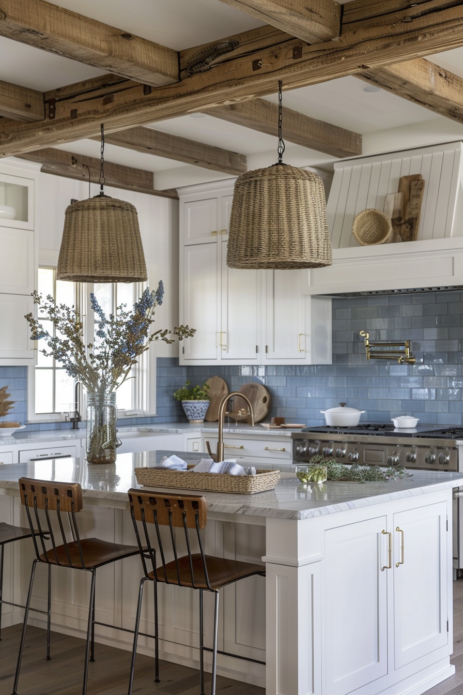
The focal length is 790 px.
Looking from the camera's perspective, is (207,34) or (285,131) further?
(285,131)

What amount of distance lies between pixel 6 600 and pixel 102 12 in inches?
120

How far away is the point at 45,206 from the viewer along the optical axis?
613cm

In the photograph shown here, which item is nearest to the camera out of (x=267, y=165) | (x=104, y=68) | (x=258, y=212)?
(x=258, y=212)

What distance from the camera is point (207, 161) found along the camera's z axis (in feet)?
19.4

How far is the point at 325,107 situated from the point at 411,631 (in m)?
3.18

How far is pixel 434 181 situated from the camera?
5.42 meters

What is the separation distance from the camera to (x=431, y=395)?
5.91 metres

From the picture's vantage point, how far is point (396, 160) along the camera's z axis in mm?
5641

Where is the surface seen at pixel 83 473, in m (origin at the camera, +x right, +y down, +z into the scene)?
(-0.74, 0.63, 3.95)

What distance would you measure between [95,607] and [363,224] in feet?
10.5

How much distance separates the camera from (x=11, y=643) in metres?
4.02

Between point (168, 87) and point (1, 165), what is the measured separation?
225 centimetres

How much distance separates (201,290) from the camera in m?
6.83

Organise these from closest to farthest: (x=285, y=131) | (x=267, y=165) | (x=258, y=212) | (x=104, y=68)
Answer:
(x=258, y=212)
(x=104, y=68)
(x=285, y=131)
(x=267, y=165)

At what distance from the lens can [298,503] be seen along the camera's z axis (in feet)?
9.62

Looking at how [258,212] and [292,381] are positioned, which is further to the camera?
[292,381]

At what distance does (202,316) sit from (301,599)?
13.8 ft

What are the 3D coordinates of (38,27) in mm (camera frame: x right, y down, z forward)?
(-786, -1302, 3234)

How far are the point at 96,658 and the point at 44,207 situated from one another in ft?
11.7

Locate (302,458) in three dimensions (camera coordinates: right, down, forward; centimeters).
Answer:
(52, 81, 580)

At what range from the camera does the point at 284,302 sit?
6289 millimetres

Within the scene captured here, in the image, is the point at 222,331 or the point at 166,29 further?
the point at 222,331
